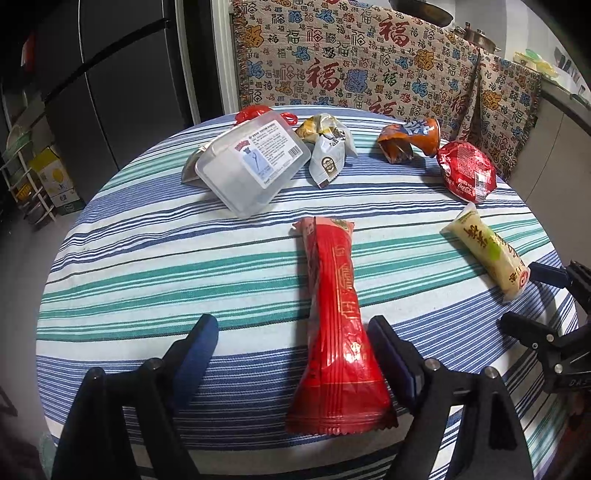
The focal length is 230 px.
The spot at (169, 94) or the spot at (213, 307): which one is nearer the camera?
The spot at (213, 307)
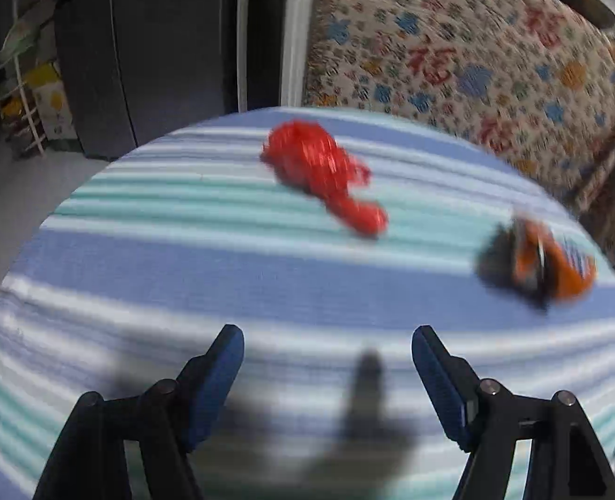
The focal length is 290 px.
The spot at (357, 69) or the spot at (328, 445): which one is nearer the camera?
The spot at (328, 445)
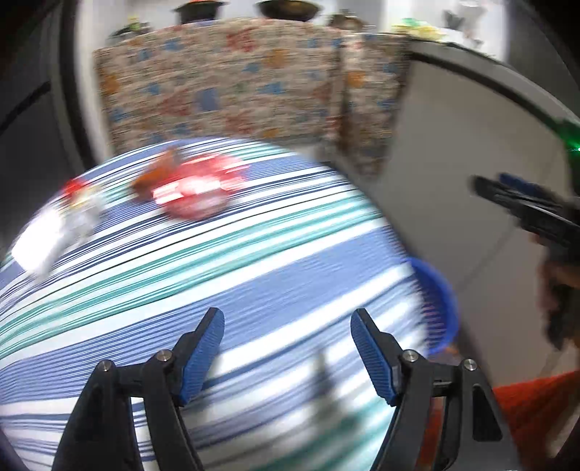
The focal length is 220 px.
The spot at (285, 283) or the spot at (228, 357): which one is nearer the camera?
The spot at (228, 357)
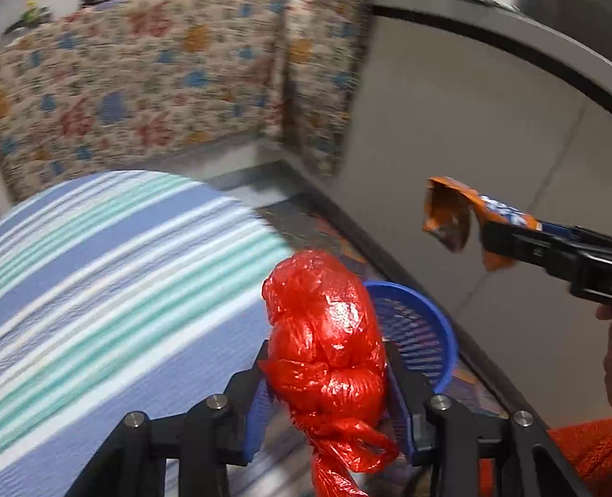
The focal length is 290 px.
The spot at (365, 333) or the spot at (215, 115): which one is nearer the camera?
The spot at (365, 333)
